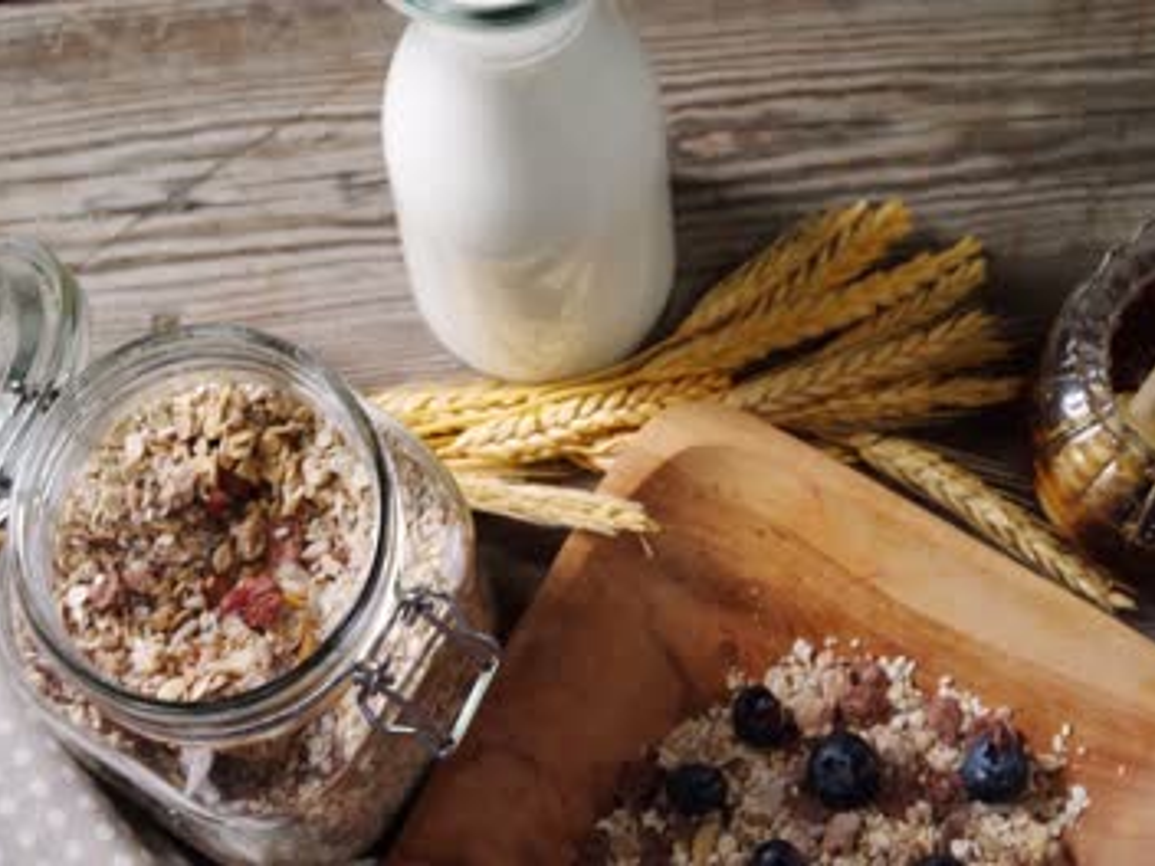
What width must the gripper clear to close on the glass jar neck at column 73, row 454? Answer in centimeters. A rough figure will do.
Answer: approx. 10 cm
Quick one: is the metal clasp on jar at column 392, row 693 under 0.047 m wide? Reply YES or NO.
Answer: YES
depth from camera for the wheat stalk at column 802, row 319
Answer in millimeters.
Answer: approx. 849 mm
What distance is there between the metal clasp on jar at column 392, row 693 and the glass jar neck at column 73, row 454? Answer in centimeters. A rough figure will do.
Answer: approx. 10 cm
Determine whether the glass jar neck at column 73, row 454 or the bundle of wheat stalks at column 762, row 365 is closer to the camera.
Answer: the glass jar neck
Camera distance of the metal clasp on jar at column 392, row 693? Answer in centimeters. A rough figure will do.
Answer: approx. 75 cm
